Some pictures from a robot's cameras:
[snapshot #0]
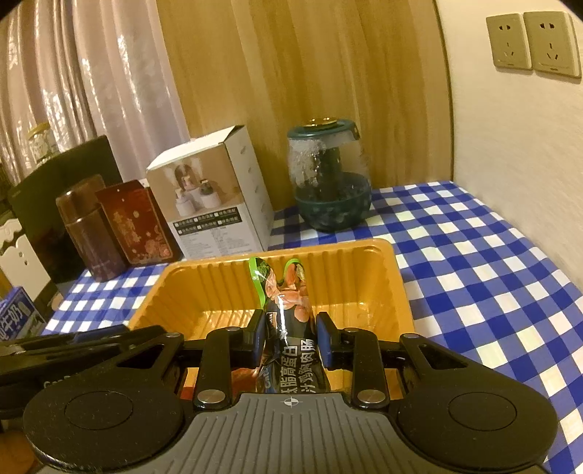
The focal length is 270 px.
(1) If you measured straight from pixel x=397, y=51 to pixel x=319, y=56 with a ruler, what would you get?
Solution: 147 mm
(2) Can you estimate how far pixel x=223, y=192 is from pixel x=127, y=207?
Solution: 196 mm
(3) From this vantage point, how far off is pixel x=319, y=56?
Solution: 377 mm
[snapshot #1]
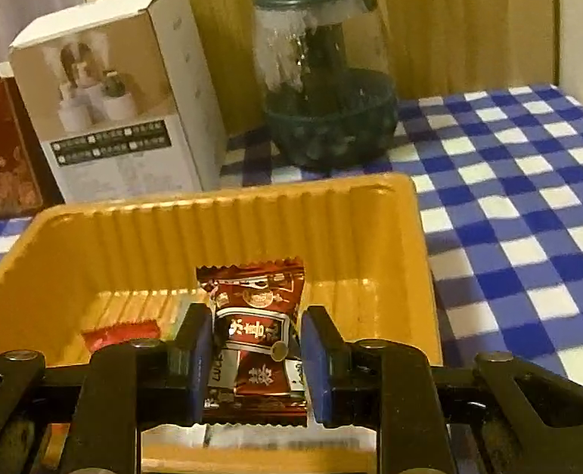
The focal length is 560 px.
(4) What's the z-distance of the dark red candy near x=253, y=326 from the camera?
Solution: 145 mm
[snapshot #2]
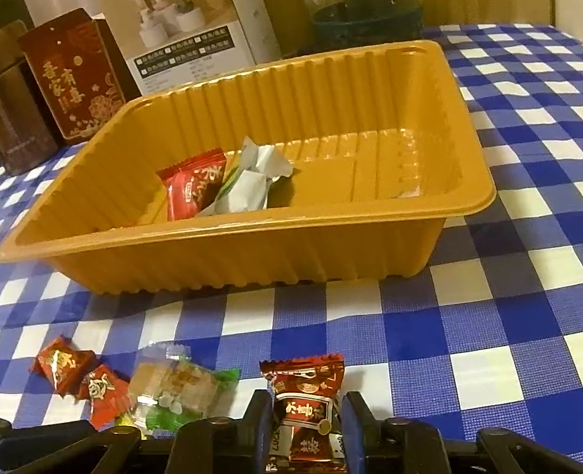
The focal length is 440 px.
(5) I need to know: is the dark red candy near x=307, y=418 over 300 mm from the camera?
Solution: no
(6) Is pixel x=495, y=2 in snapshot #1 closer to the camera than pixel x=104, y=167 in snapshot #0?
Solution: yes
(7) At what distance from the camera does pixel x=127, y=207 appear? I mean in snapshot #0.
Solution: 404 mm
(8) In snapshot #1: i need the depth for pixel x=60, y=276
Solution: 394 mm
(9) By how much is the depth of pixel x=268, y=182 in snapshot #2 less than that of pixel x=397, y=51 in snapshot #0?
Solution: 81 mm
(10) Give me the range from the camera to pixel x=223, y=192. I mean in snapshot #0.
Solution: 356 mm
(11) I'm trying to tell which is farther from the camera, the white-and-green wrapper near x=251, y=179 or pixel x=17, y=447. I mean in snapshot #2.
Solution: the white-and-green wrapper near x=251, y=179
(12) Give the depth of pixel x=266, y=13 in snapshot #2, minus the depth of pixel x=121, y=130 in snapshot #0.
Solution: -669 mm
